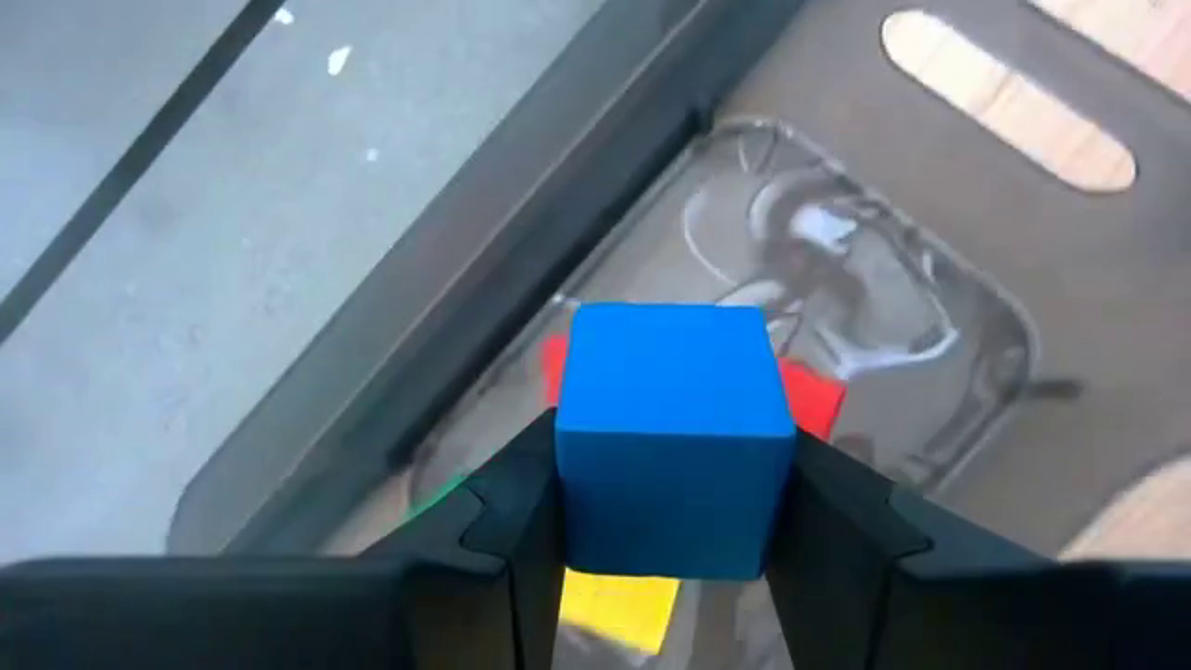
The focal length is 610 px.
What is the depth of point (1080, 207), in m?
0.17
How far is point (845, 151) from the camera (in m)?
0.19
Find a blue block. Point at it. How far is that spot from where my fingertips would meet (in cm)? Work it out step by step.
Where the fingertips would meet: at (656, 446), depth ~ 11.0 cm
Blue block: at (672, 421), depth ~ 7.7 cm
Forward = object depth - fingertip depth = 7.7 - 11.0 = -3.3 cm
Right of the fingertips ~ -0.1 cm
Down from the fingertips ~ -0.9 cm
Total distance = sqrt(forward**2 + right**2 + down**2) = sqrt((-3.3)**2 + (-0.1)**2 + (-0.9)**2) = 3.4 cm
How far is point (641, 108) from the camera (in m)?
0.18
